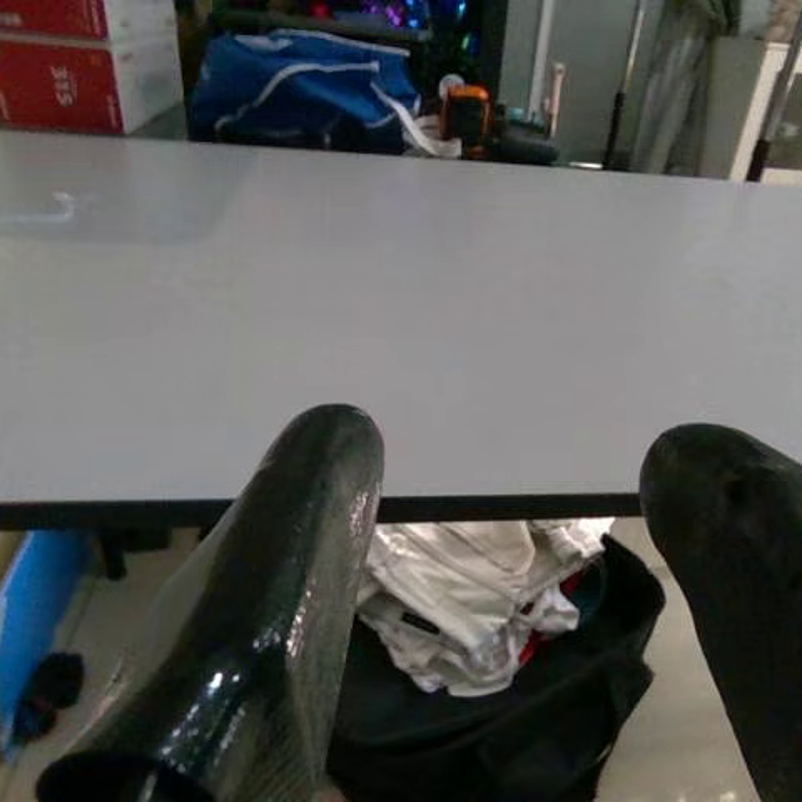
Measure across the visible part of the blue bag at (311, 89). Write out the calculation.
Real span ≈ 30.4 cm
Endpoints: (200, 81), (418, 97)
Span in the image = √((418 − 200)² + (97 − 81)²) = 219 px
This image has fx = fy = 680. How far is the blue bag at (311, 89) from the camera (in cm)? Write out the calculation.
Depth = focal length × real span / span in the image = 680 × 30.4 / 219 = 94.4 cm
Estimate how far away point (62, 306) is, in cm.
39.5
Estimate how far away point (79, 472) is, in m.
0.283
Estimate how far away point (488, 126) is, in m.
0.988
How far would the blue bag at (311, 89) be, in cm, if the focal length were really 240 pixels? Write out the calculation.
Depth = focal length × real span / span in the image = 240 × 30.4 / 219 = 33.3 cm
